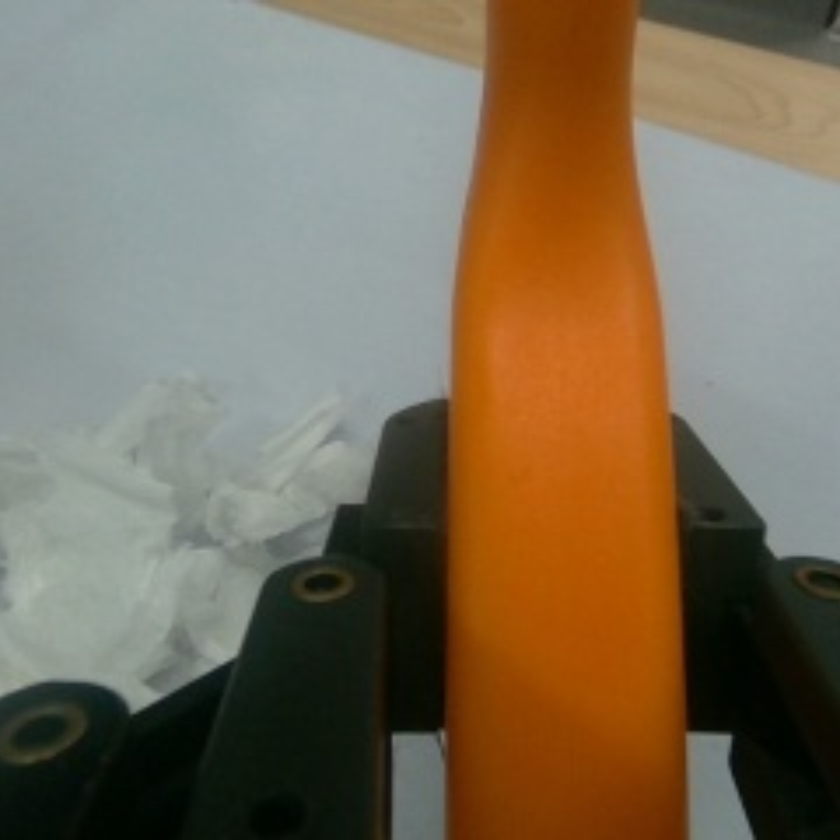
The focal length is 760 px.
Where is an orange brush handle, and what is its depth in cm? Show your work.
Location: (561, 537)
Edge pixels: (453, 419), (666, 419)
Span in the image = 666 - 453 = 213 px
Actual span ~ 2.2 cm
Depth = focal length * actual span / span in the image = 760 * 2.2 / 213 = 7.8 cm
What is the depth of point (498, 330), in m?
0.083
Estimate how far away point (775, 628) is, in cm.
6.8
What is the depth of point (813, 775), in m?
0.062
